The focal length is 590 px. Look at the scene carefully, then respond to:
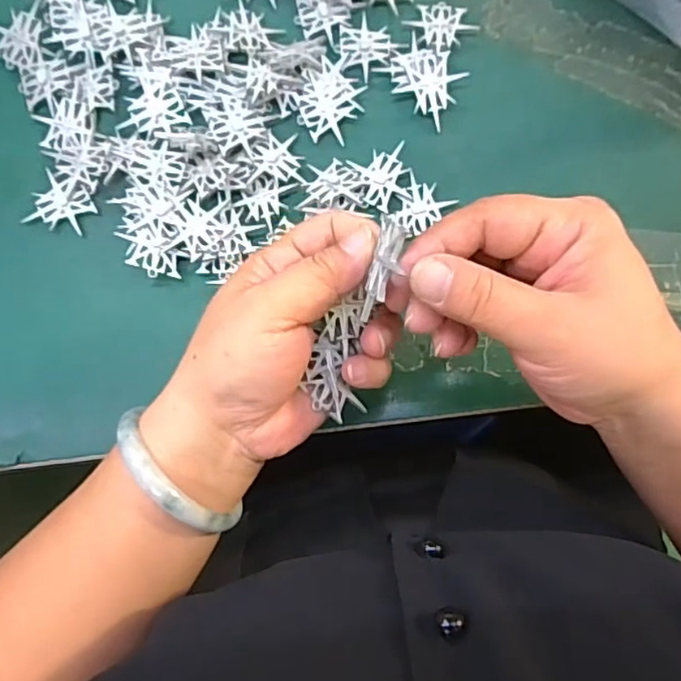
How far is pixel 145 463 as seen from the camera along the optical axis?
23.7 centimetres

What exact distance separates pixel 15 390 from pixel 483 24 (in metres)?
0.333

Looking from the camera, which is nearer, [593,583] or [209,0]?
[593,583]

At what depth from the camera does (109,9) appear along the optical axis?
0.376 m

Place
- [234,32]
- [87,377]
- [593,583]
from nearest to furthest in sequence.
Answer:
[593,583] → [87,377] → [234,32]

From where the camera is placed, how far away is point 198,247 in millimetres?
331

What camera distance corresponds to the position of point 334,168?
1.140 feet

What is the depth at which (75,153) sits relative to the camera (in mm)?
358

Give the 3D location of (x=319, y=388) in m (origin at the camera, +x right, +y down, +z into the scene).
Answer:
(-0.009, 0.024, 0.262)

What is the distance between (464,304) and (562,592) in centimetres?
10.7

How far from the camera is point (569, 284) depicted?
211 mm

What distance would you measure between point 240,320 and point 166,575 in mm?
120

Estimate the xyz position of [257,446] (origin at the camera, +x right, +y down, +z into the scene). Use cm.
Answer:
(-3.5, 4.7, 24.6)

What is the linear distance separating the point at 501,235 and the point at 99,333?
0.228m

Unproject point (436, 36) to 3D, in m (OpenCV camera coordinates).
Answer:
(0.056, -0.166, 0.363)

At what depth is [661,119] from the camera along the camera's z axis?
0.347 meters

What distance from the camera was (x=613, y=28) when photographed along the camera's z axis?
36.2cm

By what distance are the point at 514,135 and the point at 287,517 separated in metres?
0.251

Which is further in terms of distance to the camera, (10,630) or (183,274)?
(183,274)

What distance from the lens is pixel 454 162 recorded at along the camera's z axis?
1.136 feet

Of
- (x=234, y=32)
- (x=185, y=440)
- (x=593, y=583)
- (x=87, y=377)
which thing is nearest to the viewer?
(x=593, y=583)

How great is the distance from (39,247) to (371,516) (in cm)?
23.7

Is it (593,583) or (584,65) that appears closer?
(593,583)
